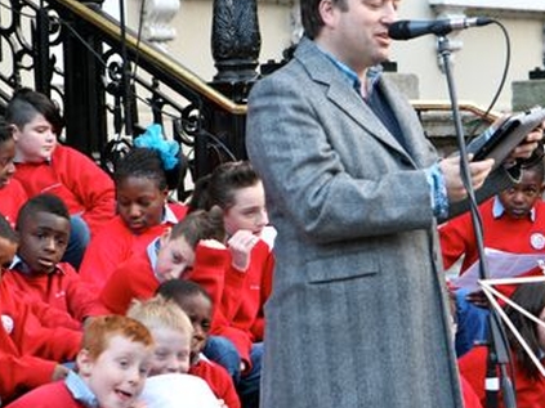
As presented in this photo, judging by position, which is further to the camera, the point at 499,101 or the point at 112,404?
the point at 499,101

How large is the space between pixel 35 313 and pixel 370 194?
3.32 m

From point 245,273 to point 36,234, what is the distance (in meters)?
0.83

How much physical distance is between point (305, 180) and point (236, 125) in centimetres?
690

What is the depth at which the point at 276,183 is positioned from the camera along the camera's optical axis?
22.7 feet

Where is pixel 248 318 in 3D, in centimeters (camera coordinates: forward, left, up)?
(1061, 10, -46)

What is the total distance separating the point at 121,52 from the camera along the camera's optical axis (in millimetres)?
13650

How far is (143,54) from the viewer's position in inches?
543

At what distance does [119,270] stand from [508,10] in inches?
506

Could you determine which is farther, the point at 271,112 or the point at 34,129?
the point at 34,129

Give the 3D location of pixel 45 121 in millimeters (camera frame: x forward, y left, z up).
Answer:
(12505, 1076, 391)

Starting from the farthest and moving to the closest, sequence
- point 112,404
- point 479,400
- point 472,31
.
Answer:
1. point 472,31
2. point 479,400
3. point 112,404

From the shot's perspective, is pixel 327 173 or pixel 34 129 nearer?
pixel 327 173

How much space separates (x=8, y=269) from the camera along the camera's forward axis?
399 inches

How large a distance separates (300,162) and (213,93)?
6731mm

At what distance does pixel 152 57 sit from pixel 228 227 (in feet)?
10.2

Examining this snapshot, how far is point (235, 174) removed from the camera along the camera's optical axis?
10784 millimetres

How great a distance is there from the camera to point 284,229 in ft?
23.0

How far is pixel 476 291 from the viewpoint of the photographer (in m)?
10.7

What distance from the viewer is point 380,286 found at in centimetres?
689

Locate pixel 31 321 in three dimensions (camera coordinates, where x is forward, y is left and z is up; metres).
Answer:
(9.60, 0.88, -0.43)

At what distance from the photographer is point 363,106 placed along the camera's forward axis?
7.11m

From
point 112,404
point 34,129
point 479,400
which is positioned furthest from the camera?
point 34,129
